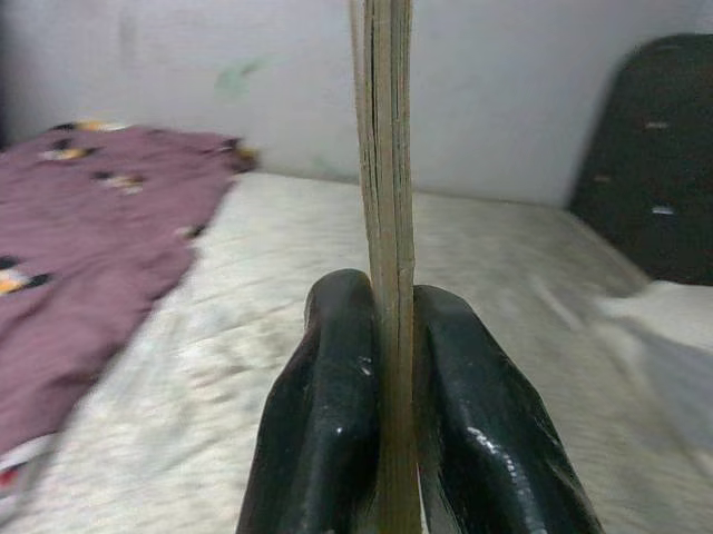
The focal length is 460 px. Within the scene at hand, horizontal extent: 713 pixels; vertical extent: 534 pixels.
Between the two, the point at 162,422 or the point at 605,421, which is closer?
the point at 162,422

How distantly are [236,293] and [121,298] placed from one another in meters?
0.188

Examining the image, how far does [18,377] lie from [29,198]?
2.057 feet

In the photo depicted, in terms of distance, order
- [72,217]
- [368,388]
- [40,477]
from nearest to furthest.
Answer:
1. [368,388]
2. [40,477]
3. [72,217]

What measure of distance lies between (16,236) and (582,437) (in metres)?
1.059

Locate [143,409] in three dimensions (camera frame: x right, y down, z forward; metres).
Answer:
(-0.280, 0.184, 0.574)

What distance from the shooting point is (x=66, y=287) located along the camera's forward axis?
2.461 ft

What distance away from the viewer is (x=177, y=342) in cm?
69.4

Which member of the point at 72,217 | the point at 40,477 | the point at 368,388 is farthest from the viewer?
the point at 72,217

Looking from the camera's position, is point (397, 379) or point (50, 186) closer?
point (397, 379)

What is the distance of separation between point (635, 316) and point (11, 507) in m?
0.893

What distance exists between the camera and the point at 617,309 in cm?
82.0

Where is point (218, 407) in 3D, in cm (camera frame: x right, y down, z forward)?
(-18.9, 18.7, 59.3)

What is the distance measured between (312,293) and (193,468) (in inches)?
20.34

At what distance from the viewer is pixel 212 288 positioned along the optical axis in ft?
2.742

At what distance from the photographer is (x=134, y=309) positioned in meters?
0.725

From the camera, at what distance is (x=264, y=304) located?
0.815 m

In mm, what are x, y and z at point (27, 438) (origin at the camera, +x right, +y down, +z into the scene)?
(-363, 187, 487)

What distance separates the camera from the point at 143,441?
535 mm

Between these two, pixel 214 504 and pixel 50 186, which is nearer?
pixel 214 504

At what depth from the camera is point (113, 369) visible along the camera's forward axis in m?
0.625

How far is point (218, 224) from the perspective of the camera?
1.075 meters

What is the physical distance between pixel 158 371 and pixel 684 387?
757mm
